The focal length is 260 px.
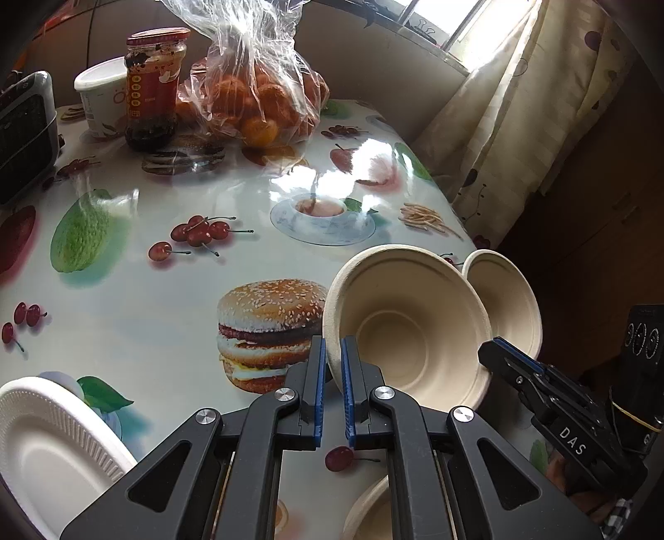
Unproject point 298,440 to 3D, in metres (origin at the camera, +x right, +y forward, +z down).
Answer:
(-0.010, 0.066, 0.049)

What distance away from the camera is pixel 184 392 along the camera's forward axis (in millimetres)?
127

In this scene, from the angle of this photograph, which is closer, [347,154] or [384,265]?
[384,265]

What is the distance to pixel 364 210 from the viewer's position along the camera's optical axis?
0.271 meters

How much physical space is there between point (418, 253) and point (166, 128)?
28.1cm

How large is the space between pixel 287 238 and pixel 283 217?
0.94 inches

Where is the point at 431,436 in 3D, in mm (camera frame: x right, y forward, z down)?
(32, 64, 49)

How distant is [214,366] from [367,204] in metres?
0.226

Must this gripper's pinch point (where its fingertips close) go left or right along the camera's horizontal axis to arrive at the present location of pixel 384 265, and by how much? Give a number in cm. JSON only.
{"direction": "right", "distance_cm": 3.8}

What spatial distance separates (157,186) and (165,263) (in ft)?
0.290

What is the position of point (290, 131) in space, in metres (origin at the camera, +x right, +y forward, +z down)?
(-0.045, 0.252, -0.166)

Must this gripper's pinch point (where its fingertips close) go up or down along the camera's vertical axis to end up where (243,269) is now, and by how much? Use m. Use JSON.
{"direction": "up", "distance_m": 0.042}

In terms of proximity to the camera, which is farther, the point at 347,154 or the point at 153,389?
the point at 347,154

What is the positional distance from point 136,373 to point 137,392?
1.2 centimetres

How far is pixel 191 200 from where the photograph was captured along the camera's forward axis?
0.193m

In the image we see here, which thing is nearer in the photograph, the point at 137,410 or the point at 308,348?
the point at 137,410

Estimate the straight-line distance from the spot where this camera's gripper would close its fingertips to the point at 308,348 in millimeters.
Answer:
48

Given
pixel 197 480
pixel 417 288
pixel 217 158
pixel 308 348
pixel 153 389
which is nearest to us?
pixel 197 480

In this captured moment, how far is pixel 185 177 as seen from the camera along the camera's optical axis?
20.3 cm

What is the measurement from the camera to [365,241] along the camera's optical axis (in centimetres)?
24.8

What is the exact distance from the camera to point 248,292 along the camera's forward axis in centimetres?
17.7

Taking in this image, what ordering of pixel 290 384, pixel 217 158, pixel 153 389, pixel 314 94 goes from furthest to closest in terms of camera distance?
pixel 314 94 > pixel 217 158 > pixel 153 389 > pixel 290 384

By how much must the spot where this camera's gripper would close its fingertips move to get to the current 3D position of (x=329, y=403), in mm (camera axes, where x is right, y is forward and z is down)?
(0, 29, 50)

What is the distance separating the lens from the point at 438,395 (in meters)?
0.162

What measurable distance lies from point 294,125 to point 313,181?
0.233 feet

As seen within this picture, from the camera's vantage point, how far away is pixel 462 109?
0.452 metres

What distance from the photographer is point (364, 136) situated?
0.359 meters
